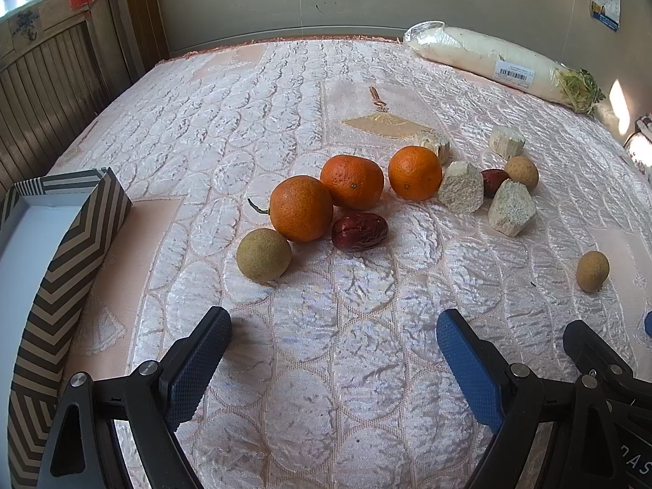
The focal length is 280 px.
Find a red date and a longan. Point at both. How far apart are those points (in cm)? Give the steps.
Red date: at (359, 230), depth ~ 12.8 cm
Longan: at (263, 255), depth ~ 11.7 cm
Gap across the image ~ 4.3 cm
Depth gap = 12.8 - 11.7 = 1.1 cm
Total distance = sqrt(gap across the image**2 + depth gap**2) = sqrt(4.3**2 + 1.1**2) = 4.4 cm
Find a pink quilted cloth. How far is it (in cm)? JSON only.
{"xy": [337, 398], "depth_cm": 9.9}
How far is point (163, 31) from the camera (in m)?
0.485
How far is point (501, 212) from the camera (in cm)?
14.2
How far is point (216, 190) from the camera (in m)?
0.169
